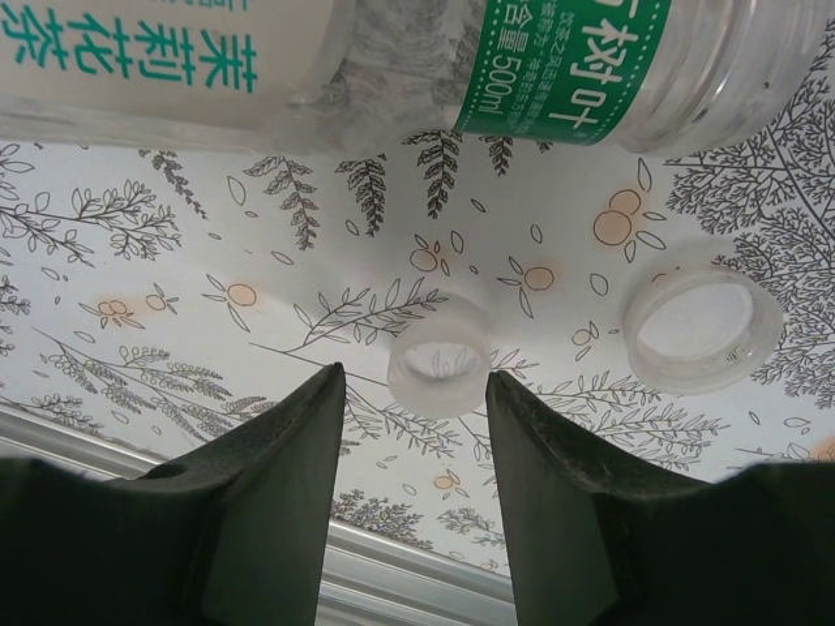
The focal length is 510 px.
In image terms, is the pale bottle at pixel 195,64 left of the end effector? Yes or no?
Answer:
yes
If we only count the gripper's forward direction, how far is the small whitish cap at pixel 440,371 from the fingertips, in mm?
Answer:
About 10 mm along the axis.
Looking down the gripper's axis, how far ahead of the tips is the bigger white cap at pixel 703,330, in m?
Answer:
That'd be 0.011 m.
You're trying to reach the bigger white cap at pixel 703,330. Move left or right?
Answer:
Easy: right.
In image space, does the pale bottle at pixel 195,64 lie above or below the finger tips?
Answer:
In the image, the pale bottle at pixel 195,64 is above the finger tips.
